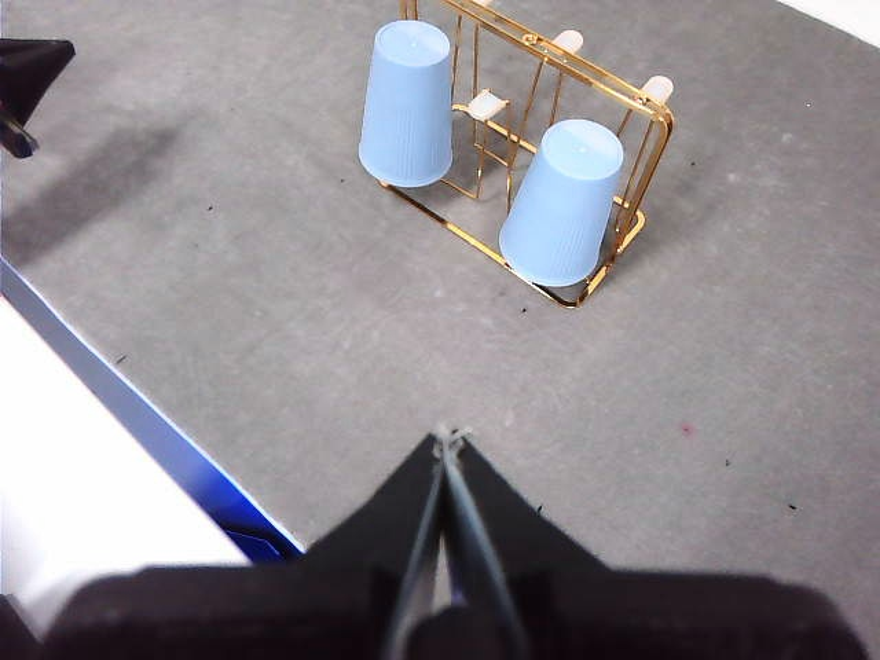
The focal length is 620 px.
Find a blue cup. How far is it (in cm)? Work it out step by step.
Pixel: (404, 150)
Endpoints: (365, 103), (450, 103)
Size in the image = 450 - 365 = 85 px
True size ~ 6.5 cm
Depth = focal length * true size / size in the image = 620 * 6.5 / 85 = 47.4 cm
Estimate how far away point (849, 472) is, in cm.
46.9
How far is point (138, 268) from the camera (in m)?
0.53
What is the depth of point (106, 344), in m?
0.50
